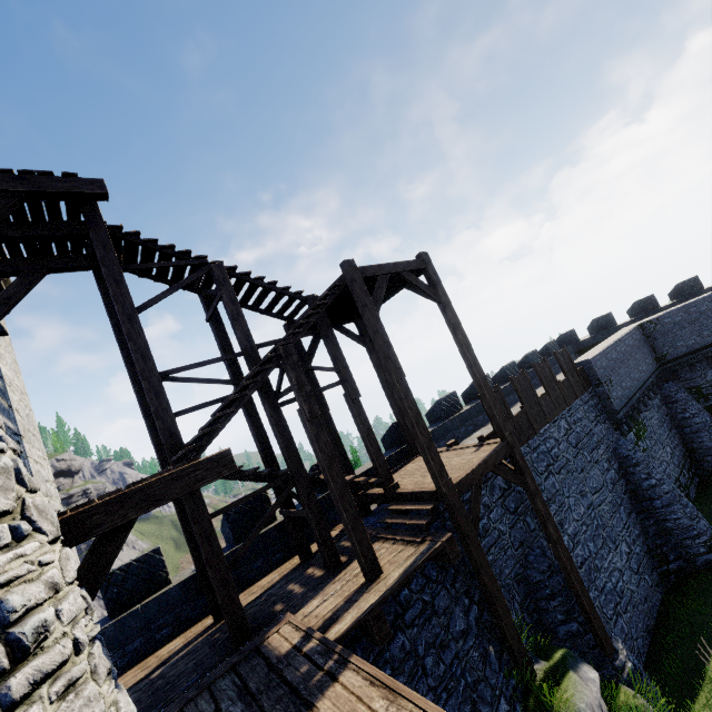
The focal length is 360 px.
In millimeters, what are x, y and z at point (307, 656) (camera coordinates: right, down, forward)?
(-751, 4669, 5523)

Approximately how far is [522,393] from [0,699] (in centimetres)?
1373

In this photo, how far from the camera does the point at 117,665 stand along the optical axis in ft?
25.4

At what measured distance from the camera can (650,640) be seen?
1242 cm

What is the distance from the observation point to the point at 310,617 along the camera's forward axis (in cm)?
670

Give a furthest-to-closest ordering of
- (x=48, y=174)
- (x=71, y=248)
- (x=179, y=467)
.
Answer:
(x=71, y=248) → (x=48, y=174) → (x=179, y=467)

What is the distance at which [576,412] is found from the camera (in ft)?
48.9

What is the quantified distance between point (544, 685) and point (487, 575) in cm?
203

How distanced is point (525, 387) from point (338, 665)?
11120 mm

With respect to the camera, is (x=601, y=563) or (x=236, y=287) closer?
(x=236, y=287)

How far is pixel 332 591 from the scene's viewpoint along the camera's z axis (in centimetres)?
735

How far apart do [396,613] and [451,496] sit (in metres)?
2.60

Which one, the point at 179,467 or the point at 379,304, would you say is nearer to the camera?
the point at 179,467

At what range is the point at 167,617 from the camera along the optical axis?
8453mm

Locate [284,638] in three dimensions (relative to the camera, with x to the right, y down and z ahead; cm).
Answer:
(-127, 499, 630)

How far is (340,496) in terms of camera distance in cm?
724

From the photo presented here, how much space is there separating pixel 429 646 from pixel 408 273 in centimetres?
864

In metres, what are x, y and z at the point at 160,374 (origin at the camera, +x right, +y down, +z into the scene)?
(-4.23, 0.40, 7.71)

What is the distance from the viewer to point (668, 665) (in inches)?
435

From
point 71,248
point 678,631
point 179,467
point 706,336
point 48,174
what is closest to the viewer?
point 179,467

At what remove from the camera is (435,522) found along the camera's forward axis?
30.2 ft

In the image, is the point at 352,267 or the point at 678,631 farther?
the point at 678,631

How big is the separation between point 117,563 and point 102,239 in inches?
3546
